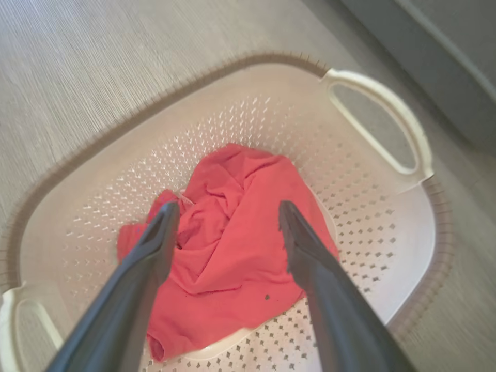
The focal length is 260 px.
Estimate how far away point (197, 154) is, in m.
0.281
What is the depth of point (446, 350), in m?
0.295
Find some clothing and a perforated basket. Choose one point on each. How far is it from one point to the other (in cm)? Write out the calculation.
Clothing: pixel (233, 247), depth ≈ 25.9 cm
Perforated basket: pixel (372, 217), depth ≈ 24.5 cm
Gap in the image plane ≈ 13.9 cm
Depth gap = 25.9 − 24.5 = 1.4 cm
Straight-line distance = √(gap in the image plane² + depth gap²) = √(13.9² + 1.4²) = 14.0 cm
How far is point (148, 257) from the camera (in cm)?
7.8
